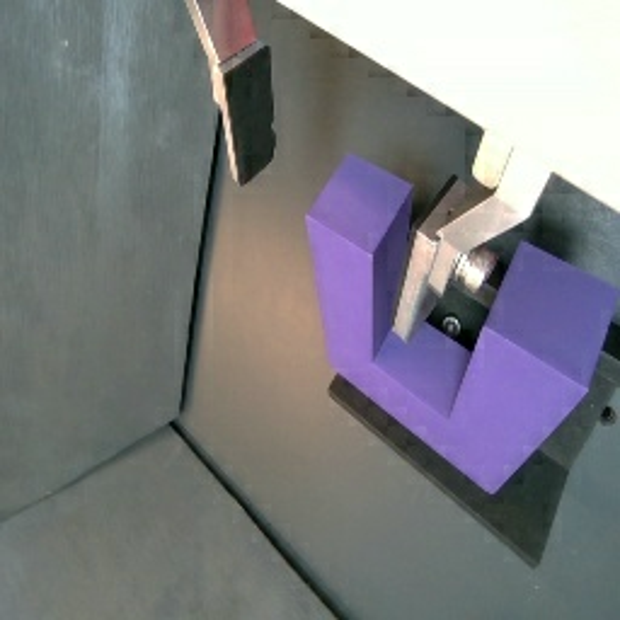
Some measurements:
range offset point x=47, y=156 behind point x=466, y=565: 3.6 cm
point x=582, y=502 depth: 19.2 cm
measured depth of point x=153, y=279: 31.3 cm
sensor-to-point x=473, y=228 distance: 9.5 cm
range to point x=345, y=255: 14.5 cm
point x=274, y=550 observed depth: 31.8 cm
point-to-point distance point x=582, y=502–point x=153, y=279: 30.7 cm
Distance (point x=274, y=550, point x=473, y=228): 28.8 cm
